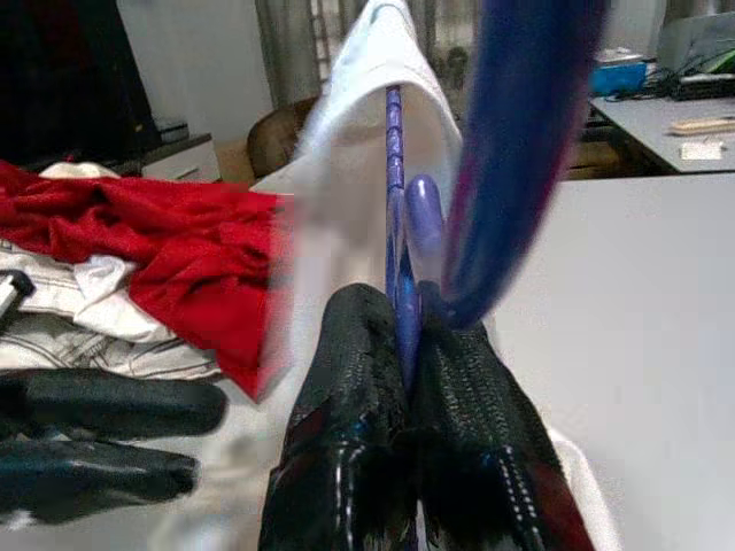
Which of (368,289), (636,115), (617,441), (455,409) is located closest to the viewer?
(455,409)

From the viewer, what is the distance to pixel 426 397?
0.065 m

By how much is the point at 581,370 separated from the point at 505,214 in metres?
0.298

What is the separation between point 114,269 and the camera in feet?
1.246

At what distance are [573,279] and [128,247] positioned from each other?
0.399 meters

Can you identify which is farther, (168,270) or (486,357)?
(168,270)

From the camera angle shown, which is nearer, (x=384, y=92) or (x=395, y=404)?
(x=395, y=404)

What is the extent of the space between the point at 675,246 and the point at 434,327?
0.494m

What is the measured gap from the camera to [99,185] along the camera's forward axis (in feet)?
1.402

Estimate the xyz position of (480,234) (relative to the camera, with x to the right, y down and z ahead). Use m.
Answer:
(0.017, -0.006, 0.066)

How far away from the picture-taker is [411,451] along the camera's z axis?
0.062m

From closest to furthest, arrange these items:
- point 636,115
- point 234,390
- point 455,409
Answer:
point 455,409, point 234,390, point 636,115

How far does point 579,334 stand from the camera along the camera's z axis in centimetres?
35.5

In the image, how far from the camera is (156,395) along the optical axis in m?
0.149

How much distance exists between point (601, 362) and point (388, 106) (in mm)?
267

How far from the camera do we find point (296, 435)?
2.40 inches

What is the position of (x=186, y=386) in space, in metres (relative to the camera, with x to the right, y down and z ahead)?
(-0.059, 0.036, 0.153)

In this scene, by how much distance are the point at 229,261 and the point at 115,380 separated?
229 millimetres

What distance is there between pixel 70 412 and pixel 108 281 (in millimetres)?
259

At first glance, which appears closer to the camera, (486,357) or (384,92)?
(486,357)

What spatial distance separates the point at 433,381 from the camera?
65 millimetres

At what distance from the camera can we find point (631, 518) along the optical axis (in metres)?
0.221

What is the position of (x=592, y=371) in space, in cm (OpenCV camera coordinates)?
(15.8, 6.5, 31.7)
